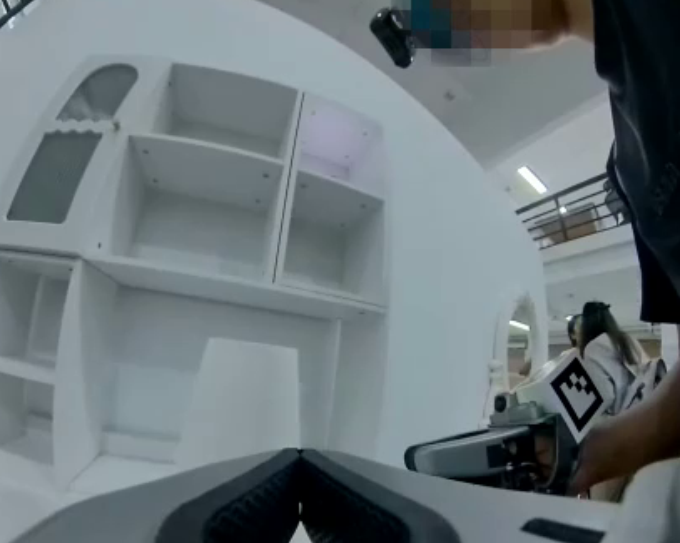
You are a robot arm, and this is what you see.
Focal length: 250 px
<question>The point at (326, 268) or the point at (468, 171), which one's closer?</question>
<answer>The point at (326, 268).</answer>
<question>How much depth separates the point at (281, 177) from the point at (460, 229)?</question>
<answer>27.9in.</answer>
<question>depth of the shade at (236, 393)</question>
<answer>8.1in.</answer>
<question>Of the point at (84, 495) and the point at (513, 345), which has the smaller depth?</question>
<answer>The point at (84, 495).</answer>
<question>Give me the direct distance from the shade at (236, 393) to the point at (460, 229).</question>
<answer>53.5in.</answer>
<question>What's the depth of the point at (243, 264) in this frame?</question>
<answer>28.4in.</answer>
